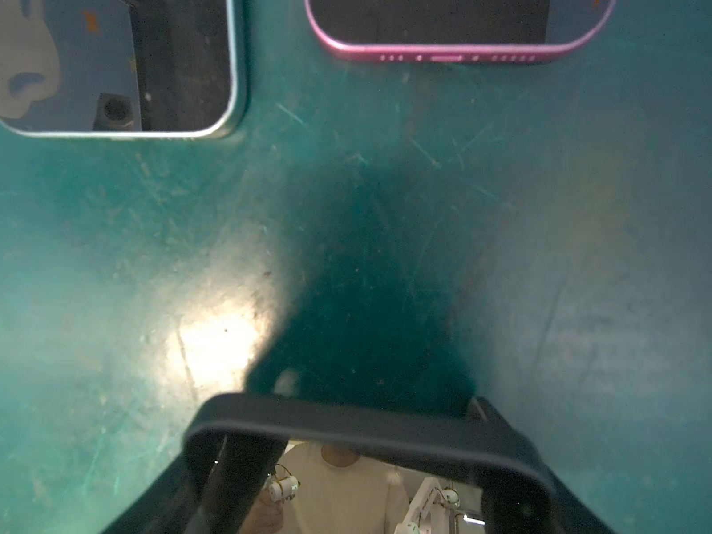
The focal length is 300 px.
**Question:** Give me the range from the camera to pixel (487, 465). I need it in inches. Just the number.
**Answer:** 2.5

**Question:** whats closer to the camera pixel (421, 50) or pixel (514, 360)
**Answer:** pixel (421, 50)

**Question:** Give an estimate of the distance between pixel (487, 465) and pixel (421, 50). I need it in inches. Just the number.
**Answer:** 3.5

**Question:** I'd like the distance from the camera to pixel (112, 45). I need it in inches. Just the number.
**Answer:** 2.9

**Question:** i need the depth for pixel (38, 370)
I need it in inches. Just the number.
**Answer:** 4.0

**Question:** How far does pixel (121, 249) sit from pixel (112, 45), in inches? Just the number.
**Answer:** 2.1

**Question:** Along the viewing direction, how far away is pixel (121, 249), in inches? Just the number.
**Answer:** 3.5

